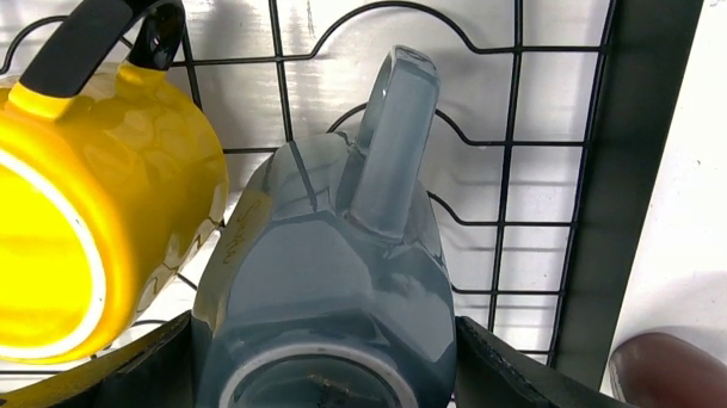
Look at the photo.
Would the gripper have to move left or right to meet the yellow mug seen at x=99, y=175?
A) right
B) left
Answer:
B)
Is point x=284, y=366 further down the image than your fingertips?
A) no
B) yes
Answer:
B)
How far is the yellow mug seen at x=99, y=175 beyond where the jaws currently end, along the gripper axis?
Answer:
0.6 in.
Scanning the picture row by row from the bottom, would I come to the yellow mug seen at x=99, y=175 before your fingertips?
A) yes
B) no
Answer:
B)
